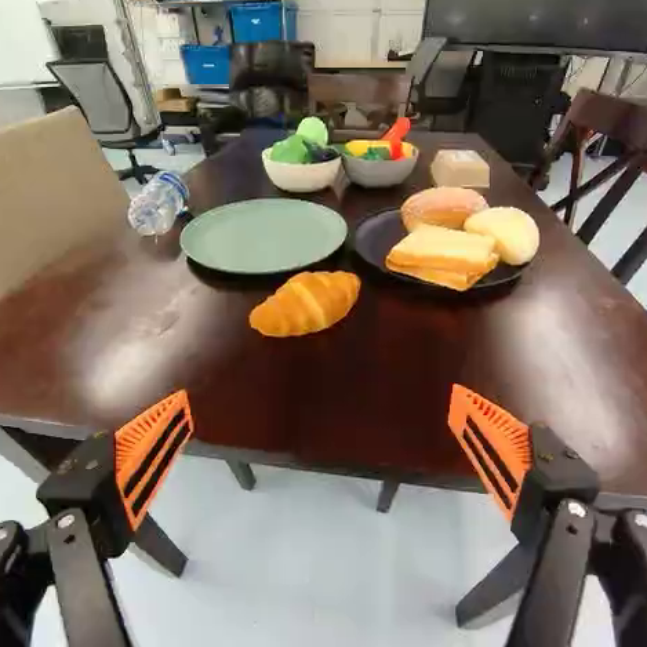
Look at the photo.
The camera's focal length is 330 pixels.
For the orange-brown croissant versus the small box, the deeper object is the small box.
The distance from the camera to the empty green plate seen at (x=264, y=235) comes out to twenty-one inches.
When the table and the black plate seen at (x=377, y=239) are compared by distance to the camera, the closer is the table.
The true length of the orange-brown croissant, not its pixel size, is five inches.
